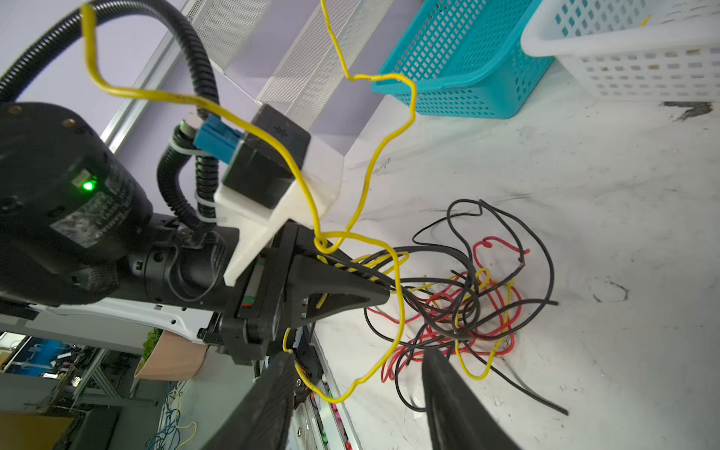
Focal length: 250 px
> Give me the range from the camera to point x=185, y=396. Answer in cm. Roughly is fine.
Approx. 66 cm.
> So how far away from us is point x=225, y=65 in this picture? Answer in cm. Roughly is fine.
Approx. 42 cm.
> If I drew a straight line from point x=469, y=195 to point x=592, y=32, how long would it be? Answer in cm. Roughly is fine.
Approx. 19 cm.
